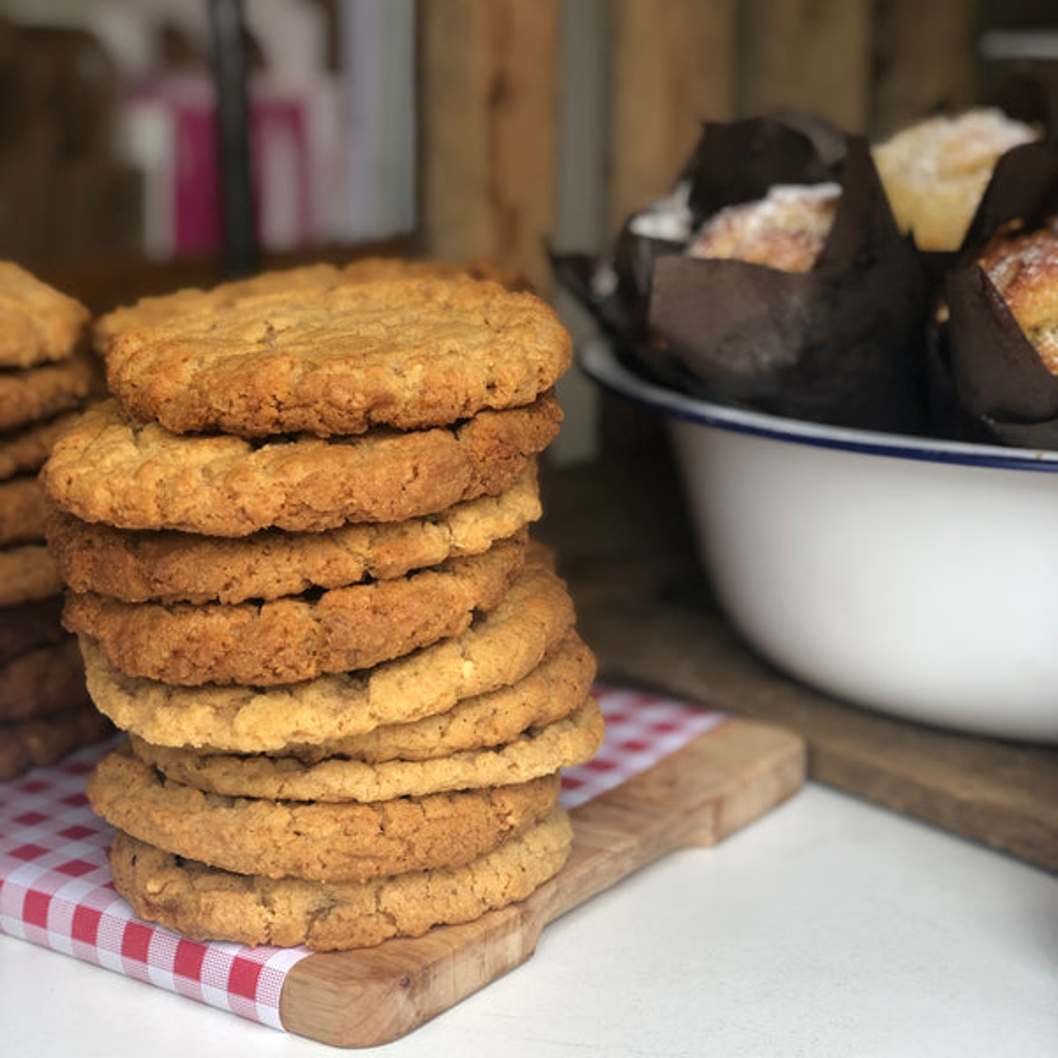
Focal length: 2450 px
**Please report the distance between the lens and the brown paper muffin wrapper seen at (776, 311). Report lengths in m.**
0.613 m

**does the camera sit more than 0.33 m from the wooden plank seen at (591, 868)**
yep

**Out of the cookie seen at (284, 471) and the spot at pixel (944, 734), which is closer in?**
the cookie seen at (284, 471)

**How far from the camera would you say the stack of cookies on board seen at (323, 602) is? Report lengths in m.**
0.507 m

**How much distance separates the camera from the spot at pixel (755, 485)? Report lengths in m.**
0.630 m

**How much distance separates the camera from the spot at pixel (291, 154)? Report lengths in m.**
0.911 m

